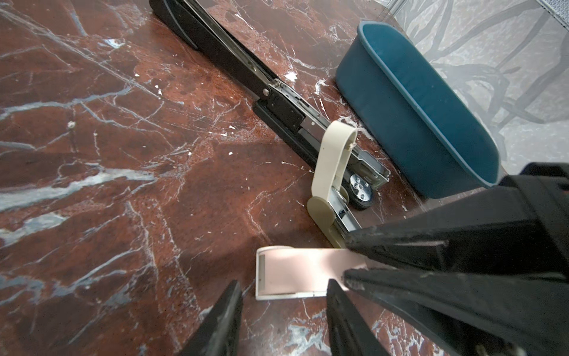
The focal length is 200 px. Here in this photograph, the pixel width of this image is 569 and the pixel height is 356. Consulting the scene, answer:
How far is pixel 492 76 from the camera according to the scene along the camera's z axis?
0.541 metres

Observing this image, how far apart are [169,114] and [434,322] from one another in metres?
0.210

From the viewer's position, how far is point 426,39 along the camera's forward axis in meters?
0.650

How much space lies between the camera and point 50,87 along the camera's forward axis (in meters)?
0.128

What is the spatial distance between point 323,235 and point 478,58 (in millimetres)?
735

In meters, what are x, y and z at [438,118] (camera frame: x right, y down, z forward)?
(0.257, -0.090, 0.330)

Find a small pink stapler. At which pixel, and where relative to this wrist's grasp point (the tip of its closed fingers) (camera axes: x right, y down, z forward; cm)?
(295, 271), offset (0.8, 0.0, 2.1)

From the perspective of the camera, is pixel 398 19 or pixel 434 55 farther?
pixel 398 19

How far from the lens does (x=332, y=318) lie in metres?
0.084

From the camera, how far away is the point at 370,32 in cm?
28.6

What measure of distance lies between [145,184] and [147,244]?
0.119ft

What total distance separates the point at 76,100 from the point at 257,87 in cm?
12.9

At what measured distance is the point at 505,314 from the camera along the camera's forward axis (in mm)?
68

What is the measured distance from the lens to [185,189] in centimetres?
13.9

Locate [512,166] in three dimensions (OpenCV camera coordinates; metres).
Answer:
(0.613, -0.026, 0.533)

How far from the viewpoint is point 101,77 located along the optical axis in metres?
0.145

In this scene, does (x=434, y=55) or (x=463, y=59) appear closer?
(x=463, y=59)

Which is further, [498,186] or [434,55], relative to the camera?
[434,55]

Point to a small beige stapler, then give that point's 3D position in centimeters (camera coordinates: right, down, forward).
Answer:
[332,154], at (3.3, -1.4, 13.4)
